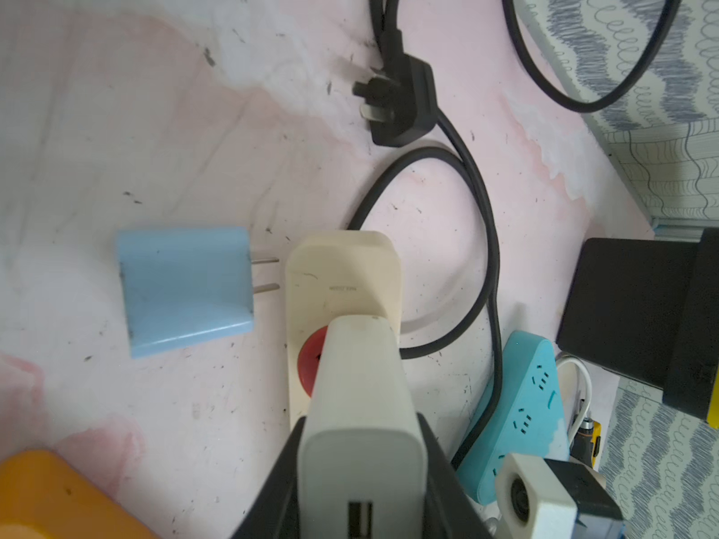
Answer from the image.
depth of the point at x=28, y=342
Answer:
10.4 cm
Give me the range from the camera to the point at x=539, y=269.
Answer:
32.3 cm
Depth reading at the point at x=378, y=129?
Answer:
15.9 cm
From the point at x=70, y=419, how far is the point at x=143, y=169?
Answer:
9.2 cm
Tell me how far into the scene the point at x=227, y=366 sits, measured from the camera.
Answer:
14.4 cm
